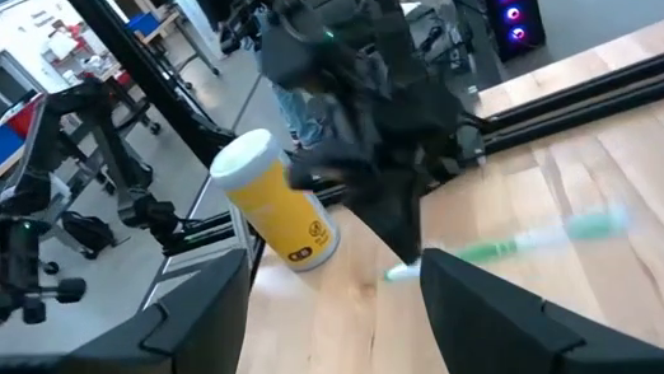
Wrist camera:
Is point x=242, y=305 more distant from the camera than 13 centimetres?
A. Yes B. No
B. No
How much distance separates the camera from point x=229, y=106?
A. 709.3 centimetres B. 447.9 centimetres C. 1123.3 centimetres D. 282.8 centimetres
B. 447.9 centimetres
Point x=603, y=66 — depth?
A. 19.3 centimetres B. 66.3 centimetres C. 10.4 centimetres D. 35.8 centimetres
B. 66.3 centimetres
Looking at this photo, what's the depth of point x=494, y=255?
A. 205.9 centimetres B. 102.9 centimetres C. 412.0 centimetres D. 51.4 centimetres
D. 51.4 centimetres
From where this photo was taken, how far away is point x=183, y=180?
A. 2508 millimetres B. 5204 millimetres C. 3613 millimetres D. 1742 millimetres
C. 3613 millimetres
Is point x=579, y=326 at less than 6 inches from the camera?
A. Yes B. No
A. Yes
